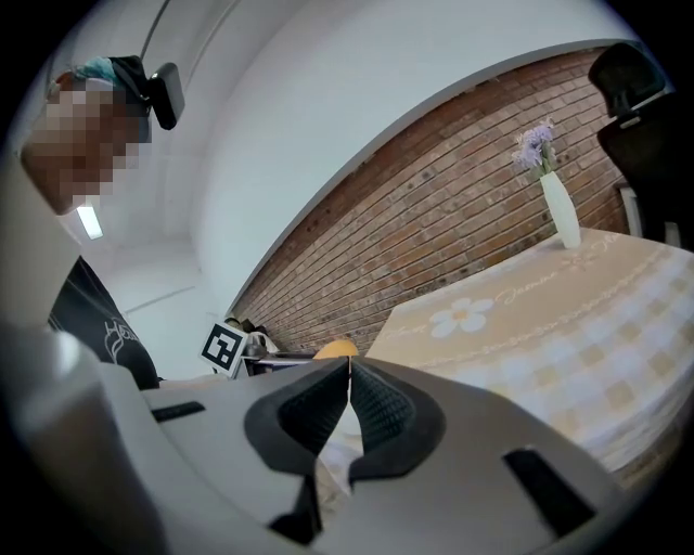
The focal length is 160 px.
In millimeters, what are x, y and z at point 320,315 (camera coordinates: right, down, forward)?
(-221, 309, 1255)

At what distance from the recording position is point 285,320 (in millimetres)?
1546

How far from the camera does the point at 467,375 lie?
0.21 m

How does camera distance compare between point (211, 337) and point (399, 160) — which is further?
point (399, 160)

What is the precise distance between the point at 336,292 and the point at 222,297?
1.97 meters

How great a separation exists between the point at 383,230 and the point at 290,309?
1.10m

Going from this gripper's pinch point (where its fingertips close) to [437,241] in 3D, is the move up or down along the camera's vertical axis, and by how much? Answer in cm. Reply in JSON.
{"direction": "up", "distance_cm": 21.9}

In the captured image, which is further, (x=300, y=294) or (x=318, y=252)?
(x=300, y=294)

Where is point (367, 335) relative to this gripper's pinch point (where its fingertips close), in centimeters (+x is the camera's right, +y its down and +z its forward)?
(13.3, 34.9, 97.3)

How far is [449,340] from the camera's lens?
12.82 inches

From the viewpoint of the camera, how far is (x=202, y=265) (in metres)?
2.22

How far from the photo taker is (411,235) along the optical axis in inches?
29.70

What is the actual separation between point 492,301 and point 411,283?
1.604 feet

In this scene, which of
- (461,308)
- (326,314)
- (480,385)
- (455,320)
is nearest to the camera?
(480,385)

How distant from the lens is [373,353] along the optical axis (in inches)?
18.21

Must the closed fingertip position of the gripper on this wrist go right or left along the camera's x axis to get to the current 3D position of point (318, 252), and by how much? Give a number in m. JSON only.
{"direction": "left", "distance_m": 0.196}

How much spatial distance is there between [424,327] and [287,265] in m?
1.13

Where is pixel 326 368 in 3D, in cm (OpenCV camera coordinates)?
(-1.4, 5.7, 9.4)

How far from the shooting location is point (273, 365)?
0.665 ft

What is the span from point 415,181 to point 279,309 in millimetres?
1541

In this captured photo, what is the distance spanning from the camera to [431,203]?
666 millimetres

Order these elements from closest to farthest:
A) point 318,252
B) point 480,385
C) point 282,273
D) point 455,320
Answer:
point 480,385 → point 455,320 → point 318,252 → point 282,273

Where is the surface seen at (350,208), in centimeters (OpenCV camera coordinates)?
(1.2, -37.9, 87.1)

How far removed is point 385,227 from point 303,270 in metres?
0.69

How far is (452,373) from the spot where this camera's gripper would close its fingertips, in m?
0.26

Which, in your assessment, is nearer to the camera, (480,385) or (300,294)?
(480,385)

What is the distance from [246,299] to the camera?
6.244 ft
